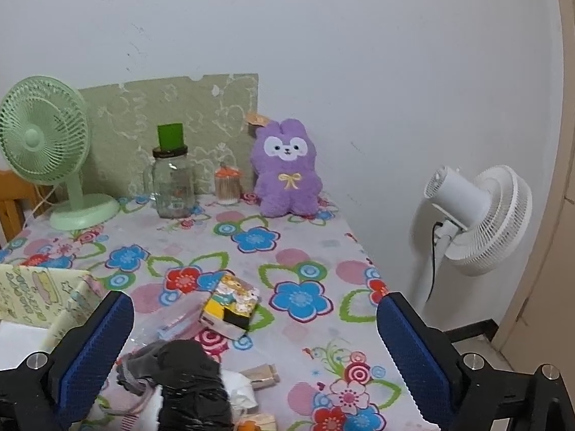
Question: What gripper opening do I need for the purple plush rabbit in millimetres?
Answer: Approx. 119mm

